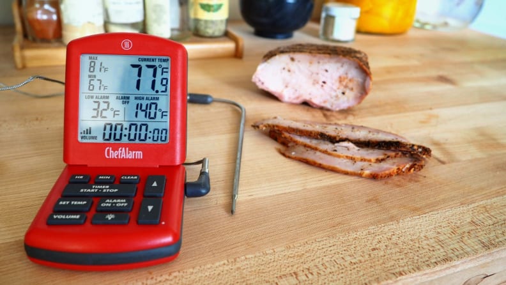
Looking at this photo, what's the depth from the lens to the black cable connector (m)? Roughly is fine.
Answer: 0.36
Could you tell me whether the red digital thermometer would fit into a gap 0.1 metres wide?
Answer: yes
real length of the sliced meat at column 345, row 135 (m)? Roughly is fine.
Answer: 0.12
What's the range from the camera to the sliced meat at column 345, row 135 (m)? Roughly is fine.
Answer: 0.43
